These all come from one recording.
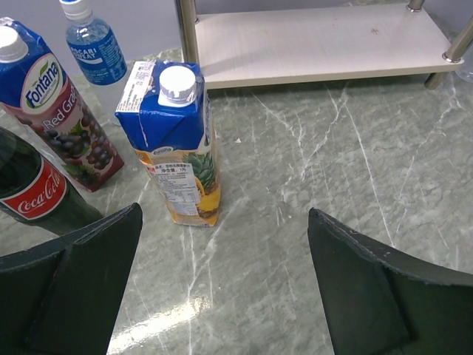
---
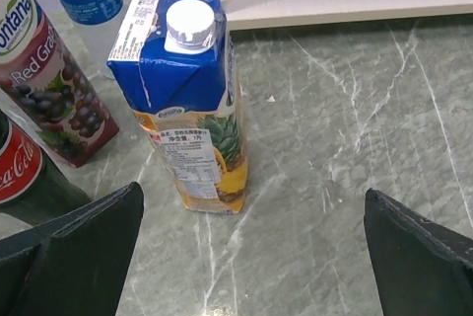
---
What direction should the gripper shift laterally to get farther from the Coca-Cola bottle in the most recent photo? right
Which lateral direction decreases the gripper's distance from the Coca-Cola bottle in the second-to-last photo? left
